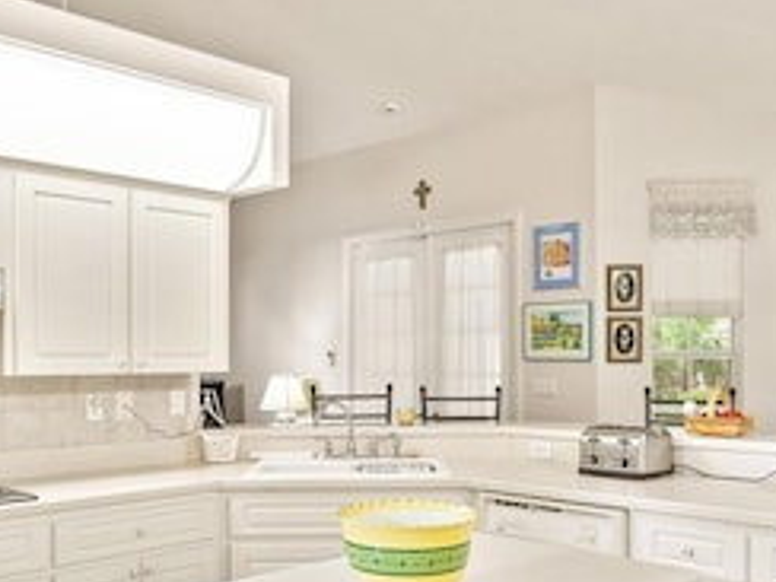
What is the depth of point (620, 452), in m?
3.445
